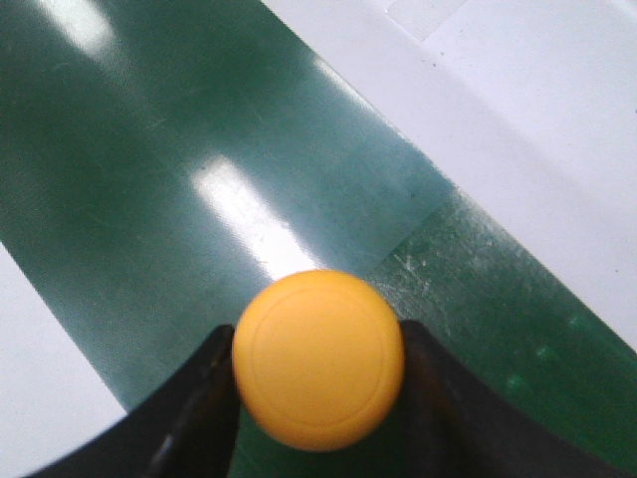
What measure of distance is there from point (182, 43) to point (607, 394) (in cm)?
21.6

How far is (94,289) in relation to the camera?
0.19 meters

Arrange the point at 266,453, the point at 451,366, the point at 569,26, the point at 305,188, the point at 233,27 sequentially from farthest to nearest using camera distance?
the point at 569,26, the point at 233,27, the point at 305,188, the point at 266,453, the point at 451,366

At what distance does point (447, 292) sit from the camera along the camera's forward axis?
0.592 feet

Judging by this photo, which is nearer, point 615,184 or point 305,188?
point 305,188

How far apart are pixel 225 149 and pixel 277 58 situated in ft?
0.15

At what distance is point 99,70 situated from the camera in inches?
8.60

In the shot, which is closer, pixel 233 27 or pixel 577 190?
pixel 233 27

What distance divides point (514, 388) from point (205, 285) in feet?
0.39

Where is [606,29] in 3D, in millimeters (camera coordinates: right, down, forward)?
(167, -113, 283)

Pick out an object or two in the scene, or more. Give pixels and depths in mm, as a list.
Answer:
- yellow cap [319,359]: 101 mm

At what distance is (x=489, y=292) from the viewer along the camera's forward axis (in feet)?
0.59

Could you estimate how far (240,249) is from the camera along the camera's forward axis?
19.3 centimetres

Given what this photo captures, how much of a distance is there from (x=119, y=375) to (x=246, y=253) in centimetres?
6.5

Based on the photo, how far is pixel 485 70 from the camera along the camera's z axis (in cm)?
28.1

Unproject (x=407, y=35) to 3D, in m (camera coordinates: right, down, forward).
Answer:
(0.054, -0.113, 0.290)

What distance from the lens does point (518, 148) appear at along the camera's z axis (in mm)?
268

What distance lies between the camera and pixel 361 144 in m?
0.20
